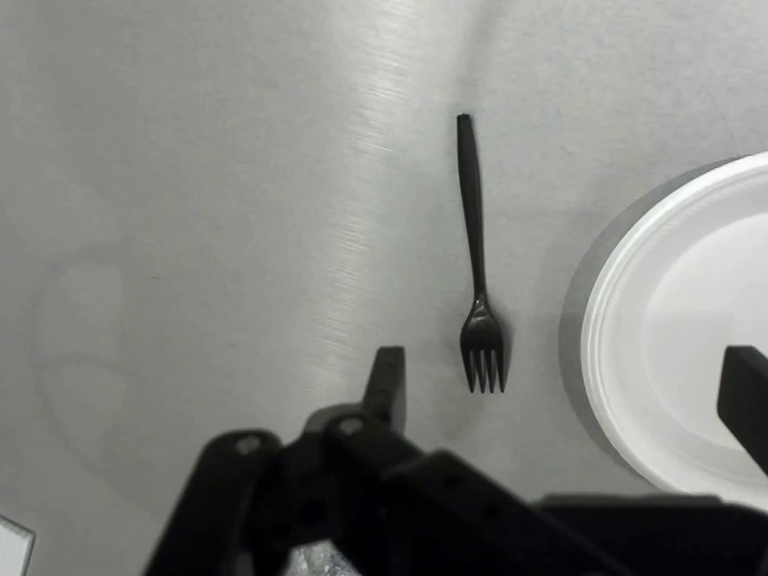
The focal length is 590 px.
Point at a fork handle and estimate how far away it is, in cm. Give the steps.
Pixel: (464, 122)
Edge pixels: (464, 113), (479, 298)
Size in the image = √((479 - 464)² + (298 - 113)²) = 186 px
Physical size ≈ 11.0 cm
Depth = focal length × physical size / size in the image = 590 × 11.0 / 186 = 34.9 cm
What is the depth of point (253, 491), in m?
0.096
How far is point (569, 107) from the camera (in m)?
0.325
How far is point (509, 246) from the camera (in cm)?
35.6
